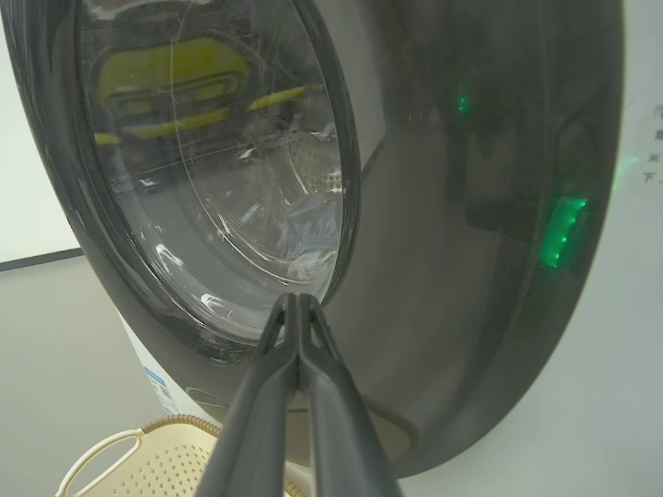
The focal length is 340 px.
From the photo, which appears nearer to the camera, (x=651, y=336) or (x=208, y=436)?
(x=651, y=336)

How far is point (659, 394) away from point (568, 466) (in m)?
0.06

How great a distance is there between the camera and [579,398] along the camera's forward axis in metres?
0.14

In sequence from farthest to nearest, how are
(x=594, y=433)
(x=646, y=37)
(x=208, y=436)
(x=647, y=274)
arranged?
(x=208, y=436) > (x=594, y=433) > (x=647, y=274) > (x=646, y=37)

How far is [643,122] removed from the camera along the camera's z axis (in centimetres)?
9.9

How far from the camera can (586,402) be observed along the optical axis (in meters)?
0.14

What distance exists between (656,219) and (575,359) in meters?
0.06

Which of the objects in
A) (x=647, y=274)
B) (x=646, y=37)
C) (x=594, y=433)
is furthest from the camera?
(x=594, y=433)

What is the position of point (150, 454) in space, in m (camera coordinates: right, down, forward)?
(-0.223, 0.258, 0.394)

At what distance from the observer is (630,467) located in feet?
0.47

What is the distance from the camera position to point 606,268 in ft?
0.39

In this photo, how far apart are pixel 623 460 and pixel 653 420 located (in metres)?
0.03

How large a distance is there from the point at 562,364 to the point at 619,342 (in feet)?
0.07

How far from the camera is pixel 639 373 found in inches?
4.99

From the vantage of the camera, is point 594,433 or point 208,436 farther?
point 208,436

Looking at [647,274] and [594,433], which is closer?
[647,274]

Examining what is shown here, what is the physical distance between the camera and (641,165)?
0.10 m

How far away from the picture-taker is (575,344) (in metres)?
0.14

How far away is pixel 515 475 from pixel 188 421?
35.4 cm

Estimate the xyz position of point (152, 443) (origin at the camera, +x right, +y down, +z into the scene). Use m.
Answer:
(-0.220, 0.243, 0.393)

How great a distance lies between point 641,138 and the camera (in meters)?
0.10

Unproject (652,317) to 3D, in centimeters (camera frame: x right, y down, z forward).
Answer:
(10.2, 2.2, 11.8)

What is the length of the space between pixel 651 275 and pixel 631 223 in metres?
0.02
